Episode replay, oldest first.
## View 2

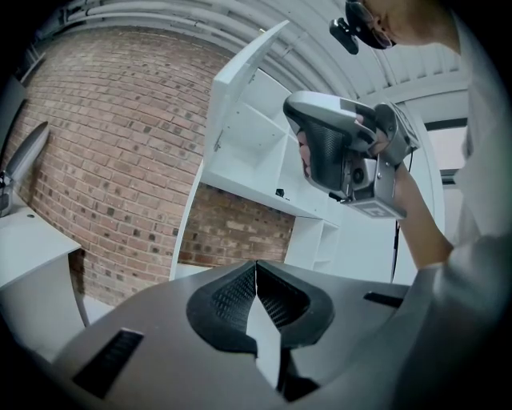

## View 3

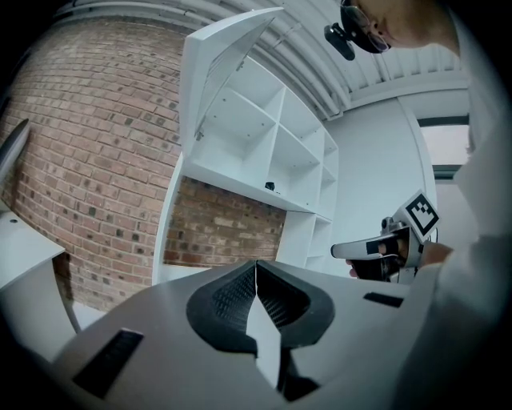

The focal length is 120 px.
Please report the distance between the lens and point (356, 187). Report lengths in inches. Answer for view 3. Around 39.6in.
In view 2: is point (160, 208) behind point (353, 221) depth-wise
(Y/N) N.
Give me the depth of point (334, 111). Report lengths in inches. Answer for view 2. Estimated at 3.6in.
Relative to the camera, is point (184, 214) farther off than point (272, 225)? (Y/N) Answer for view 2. N.
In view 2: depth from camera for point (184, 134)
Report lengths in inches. Looks like 22.6in.
